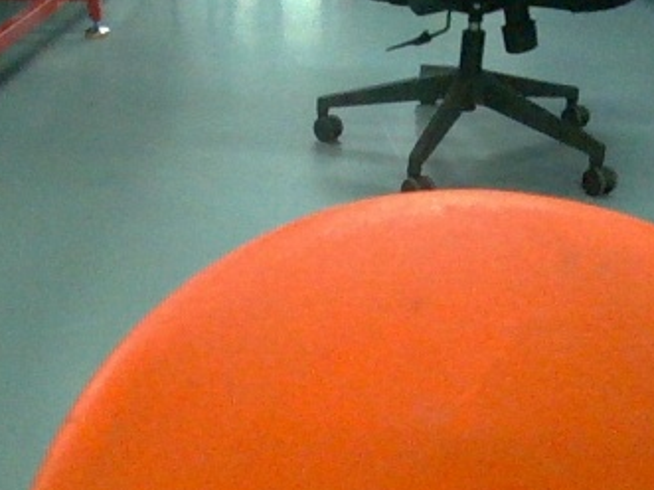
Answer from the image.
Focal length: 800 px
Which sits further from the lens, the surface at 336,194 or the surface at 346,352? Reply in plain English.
I think the surface at 336,194.
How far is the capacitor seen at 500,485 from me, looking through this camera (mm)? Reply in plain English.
It's about 81 millimetres away.
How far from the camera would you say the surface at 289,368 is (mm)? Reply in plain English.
I'd estimate 89 millimetres.
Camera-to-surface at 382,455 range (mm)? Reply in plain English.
Estimated at 82 millimetres.
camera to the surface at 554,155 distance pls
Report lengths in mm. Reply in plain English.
Around 1778 millimetres.
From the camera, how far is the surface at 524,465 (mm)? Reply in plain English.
The camera is 81 millimetres from the surface at 524,465.
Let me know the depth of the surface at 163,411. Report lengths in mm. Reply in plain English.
Around 86 millimetres.
